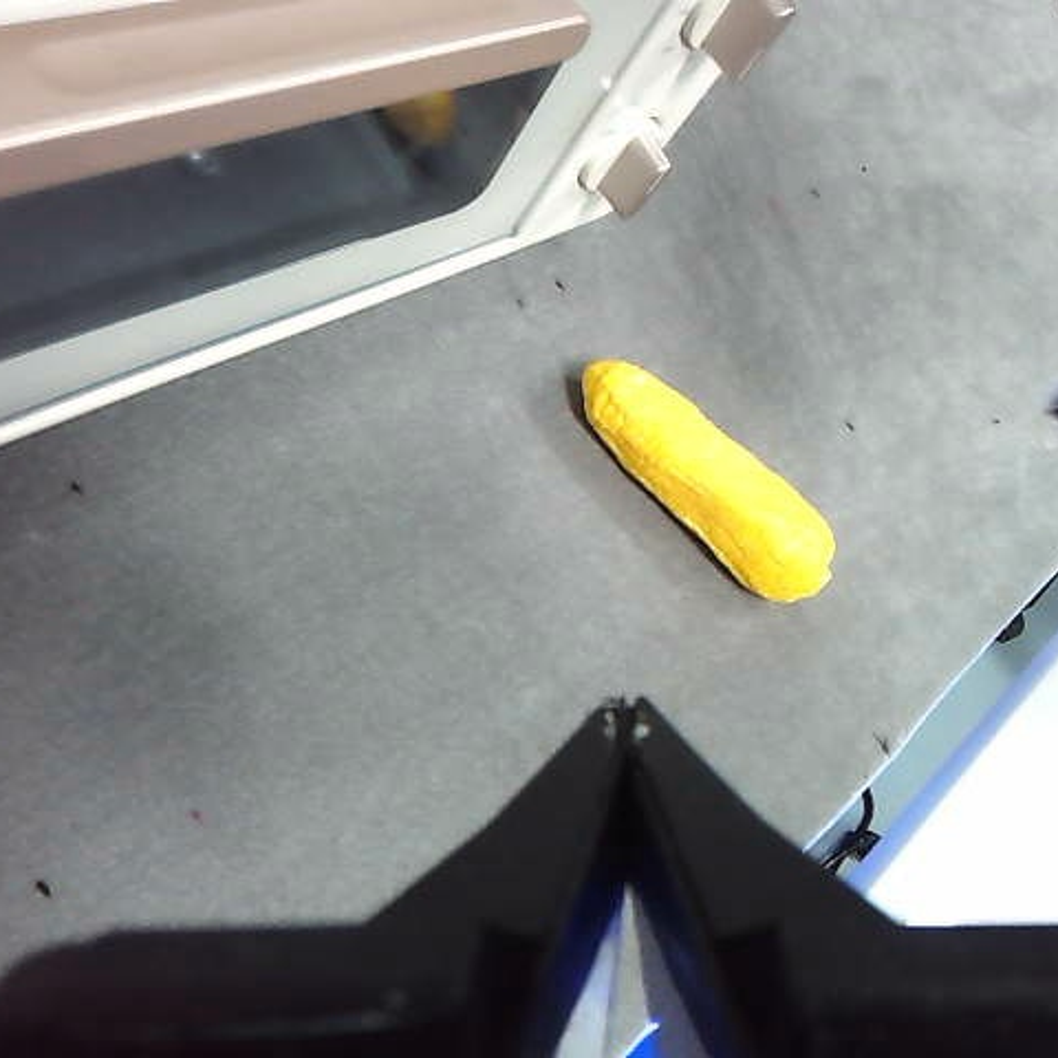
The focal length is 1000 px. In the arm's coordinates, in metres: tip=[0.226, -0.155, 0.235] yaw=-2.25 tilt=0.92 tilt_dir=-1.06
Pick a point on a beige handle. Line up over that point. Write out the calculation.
Beige handle: pixel (31, 104)
Spot straight below the gripper: (302, 933)
Offset right in the image ≈ -0.089 m
Offset up in the image ≈ 0.095 m
Image right, in the arm's axes = (cos(yaw), sin(yaw)) = (cos(-2.25), sin(-2.25)) = (-0.628, -0.778)
Image up, in the arm's axes = (-sin(yaw), cos(yaw)) = (0.778, -0.628)
Move = offset right × image right + offset up × image up = -0.089 × (-0.628, -0.778) + 0.095 × (0.778, -0.628) = (0.130, 0.010) m
Target = tip + move = (0.226, -0.155) + (0.130, 0.010) = (0.356, -0.145) m
Length of the move = √(0.130² + 0.010²) = 0.130 m
Lined up before the move (within 0.02 m)? 0.130 ≥ 0.02, so no
